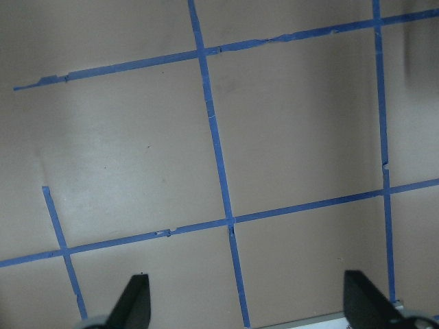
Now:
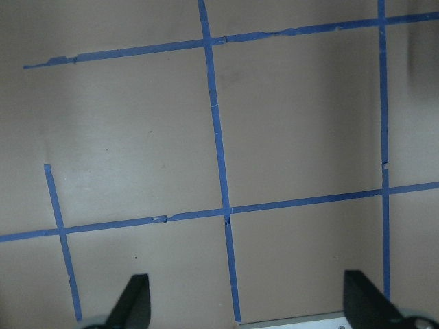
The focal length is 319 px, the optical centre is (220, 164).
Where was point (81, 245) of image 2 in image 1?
[85, 264]
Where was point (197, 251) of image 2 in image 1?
[203, 262]
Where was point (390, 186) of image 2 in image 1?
[391, 185]
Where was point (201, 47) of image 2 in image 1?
[195, 58]
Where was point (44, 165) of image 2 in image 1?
[43, 187]
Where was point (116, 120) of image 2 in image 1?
[112, 138]
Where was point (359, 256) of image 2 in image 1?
[363, 256]
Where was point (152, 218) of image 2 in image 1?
[156, 233]
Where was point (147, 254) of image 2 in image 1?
[153, 268]
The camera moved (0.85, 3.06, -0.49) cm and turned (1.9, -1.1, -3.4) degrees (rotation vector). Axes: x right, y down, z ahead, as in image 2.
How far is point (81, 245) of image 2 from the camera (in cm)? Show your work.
In image 1: (85, 264)
Lens distortion: small
Corrected for the turn = (85, 264) rotated by (-1.9, 1.1, 3.4) degrees = (85, 267)
Parallax in y = 267 - 245 = 22 px
Pixels from centre = 267 - 164 = 103 px
Depth = (focal length * move down - pixels from centre * move ahead) / parallax = (319 * 3.06 - 103 * (-0.49)) / 22 = (976.14 - (-50.47)) / 22 = 1026.61 / 22 = 46.7 cm
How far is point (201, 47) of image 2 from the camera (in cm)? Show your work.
In image 1: (195, 58)
Lens distortion: small
Corrected for the turn = (195, 58) rotated by (-1.9, 1.1, 3.4) degrees = (207, 69)
Parallax in y = 69 - 47 = 22 px
Pixels from centre = 69 - 164 = -95 px
Depth = (focal length * move down - pixels from centre * move ahead) / parallax = (319 * 3.06 - (-95) * (-0.49)) / 22 = (976.14 - 46.55) / 22 = 929.59 / 22 = 42.3 cm
